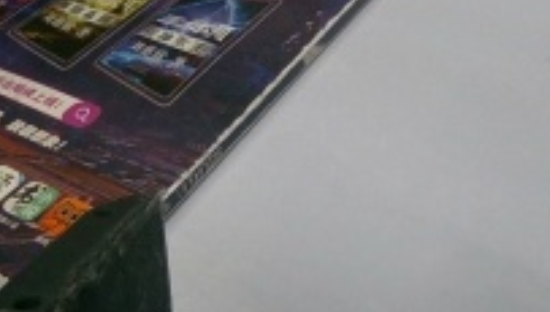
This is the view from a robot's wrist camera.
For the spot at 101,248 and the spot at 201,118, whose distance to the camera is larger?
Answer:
the spot at 201,118
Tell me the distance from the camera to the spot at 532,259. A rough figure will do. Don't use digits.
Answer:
fourteen centimetres
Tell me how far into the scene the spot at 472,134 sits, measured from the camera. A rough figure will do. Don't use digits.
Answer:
seventeen centimetres
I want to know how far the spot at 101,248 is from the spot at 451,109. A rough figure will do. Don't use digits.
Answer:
thirteen centimetres
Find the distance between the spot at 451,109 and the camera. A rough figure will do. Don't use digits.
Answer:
eighteen centimetres
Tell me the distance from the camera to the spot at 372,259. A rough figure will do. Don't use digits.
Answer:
fifteen centimetres
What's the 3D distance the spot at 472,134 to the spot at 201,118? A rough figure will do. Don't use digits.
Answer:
eight centimetres
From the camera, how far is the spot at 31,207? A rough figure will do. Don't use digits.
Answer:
seventeen centimetres
